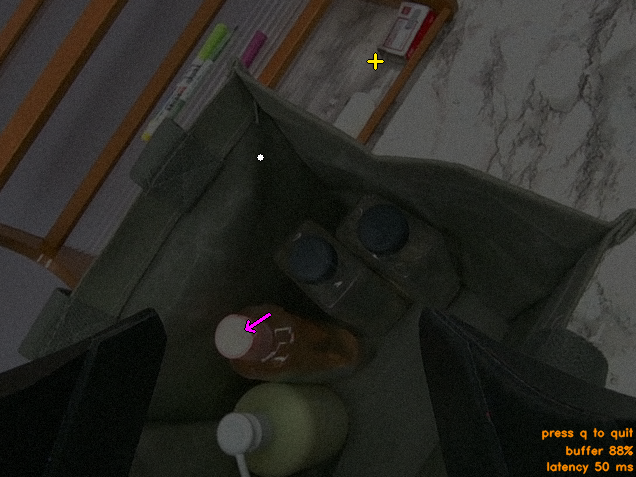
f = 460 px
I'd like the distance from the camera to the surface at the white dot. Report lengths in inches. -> 11.2in
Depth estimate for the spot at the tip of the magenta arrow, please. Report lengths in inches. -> 12.2in
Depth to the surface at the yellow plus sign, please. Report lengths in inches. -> 23.1in
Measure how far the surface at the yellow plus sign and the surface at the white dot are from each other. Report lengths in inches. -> 14.4in
